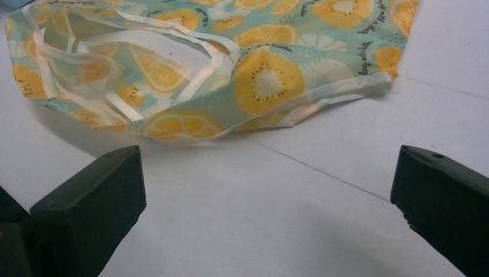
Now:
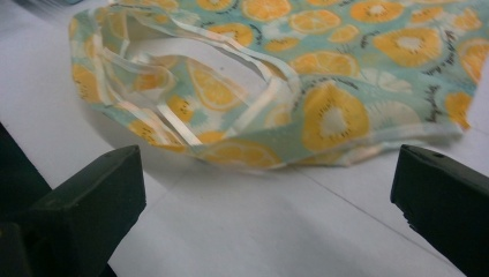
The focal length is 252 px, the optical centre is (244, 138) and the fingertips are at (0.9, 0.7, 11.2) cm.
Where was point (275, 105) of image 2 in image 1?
[216, 77]
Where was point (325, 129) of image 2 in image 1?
[260, 91]
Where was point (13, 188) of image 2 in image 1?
out of view
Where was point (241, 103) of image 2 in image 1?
[185, 80]
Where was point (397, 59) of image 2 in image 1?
[333, 22]
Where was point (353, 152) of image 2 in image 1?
[294, 113]
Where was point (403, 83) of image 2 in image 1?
[339, 43]
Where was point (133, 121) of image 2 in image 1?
[76, 109]
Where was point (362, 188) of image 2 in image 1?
[305, 145]
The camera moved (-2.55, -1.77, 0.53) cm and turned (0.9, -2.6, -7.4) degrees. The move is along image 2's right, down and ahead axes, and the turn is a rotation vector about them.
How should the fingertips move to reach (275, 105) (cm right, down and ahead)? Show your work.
Same point in image 1: (216, 77)
Lens distortion: small
With the camera's turn undone = (216, 77) rotated by (-0.9, 2.6, 7.4) degrees = (235, 79)
Disparity in x = 235 - 275 = -40 px
Pixels from centre = 235 - 244 = -9 px
Depth = (focal length × move right - pixels from centre × move ahead) / disparity = (252 × (-2.55) - (-9) × 0.53) / (-40) = (-642.6 - (-4.77)) / (-40) = -637.83 / (-40) = 15.9 cm
Right of the camera = (x - centre x) × depth / focal length = (275 - 244) × 15.9 / 252 = 2.0 cm
Down from the camera = (y - centre y) × depth / focal length = (105 - 138) × 15.9 / 252 = -2.1 cm
Offset = (right, down, depth) - fingertips = (2.0, -2.1, 15.9) - (0.9, 0.7, 11.2) = (1.1, -2.8, 4.7) cm
If I closed now, would that point be between the fingertips? no
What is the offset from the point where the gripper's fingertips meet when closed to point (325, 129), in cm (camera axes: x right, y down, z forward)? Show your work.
Same point in image 1: (260, 91)
Lens distortion: small
With the camera's turn undone = (260, 91) rotated by (-0.9, 2.6, 7.4) degrees = (277, 98)
Disparity in x = 277 - 325 = -48 px
Pixels from centre = 277 - 244 = 33 px
Depth = (focal length × move right - pixels from centre × move ahead) / disparity = (252 × (-2.55) - 33 × 0.53) / (-48) = (-642.6 - 17.49) / (-48) = -660.09 / (-48) = 13.8 cm
Right of the camera = (x - centre x) × depth / focal length = (325 - 244) × 13.8 / 252 = 4.4 cm
Down from the camera = (y - centre y) × depth / focal length = (129 - 138) × 13.8 / 252 = -0.5 cm
Offset = (right, down, depth) - fingertips = (4.4, -0.5, 13.8) - (0.9, 0.7, 11.2) = (3.5, -1.2, 2.6) cm
If I closed now, would that point be between the fingertips? no
